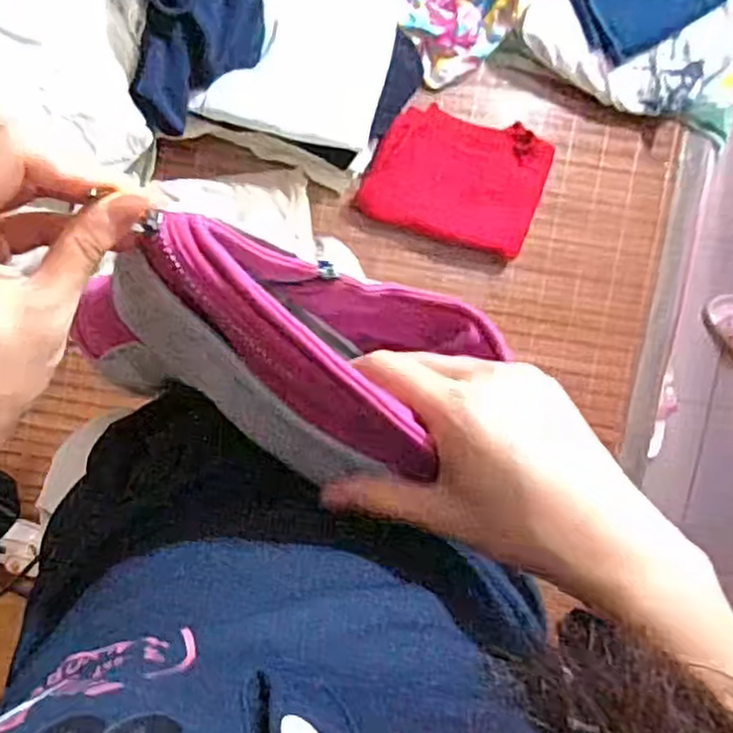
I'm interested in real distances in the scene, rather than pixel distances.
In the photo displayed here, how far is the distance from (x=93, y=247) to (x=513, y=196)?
1.18m

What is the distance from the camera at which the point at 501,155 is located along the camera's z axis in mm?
1336

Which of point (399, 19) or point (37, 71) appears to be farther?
point (399, 19)

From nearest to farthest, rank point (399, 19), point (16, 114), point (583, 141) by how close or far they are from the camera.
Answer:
point (16, 114)
point (399, 19)
point (583, 141)

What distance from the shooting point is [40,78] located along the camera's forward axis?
1110mm

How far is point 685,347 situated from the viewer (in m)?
1.87

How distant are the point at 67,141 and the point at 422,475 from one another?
1035 millimetres

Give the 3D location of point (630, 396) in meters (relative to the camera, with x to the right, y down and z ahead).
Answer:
(0.476, 0.052, 1.477)

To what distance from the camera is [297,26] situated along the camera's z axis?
119.0 cm

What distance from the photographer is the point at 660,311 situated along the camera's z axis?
1459 millimetres

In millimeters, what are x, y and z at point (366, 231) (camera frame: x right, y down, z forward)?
(-11, -254, 1372)

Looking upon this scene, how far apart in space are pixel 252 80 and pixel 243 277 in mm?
1020

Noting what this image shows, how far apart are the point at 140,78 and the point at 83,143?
143 mm

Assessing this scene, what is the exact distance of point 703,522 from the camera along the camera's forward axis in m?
1.90

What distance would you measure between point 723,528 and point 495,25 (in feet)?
4.29

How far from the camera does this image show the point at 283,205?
4.322ft

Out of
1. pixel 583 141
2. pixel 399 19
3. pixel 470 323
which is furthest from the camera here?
pixel 583 141

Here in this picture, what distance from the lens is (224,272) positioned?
0.942 ft

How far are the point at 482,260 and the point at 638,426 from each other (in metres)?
0.43

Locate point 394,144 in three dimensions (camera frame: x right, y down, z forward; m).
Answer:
(0.039, -0.397, 1.312)

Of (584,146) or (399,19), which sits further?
(584,146)

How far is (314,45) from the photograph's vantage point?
120.6 cm
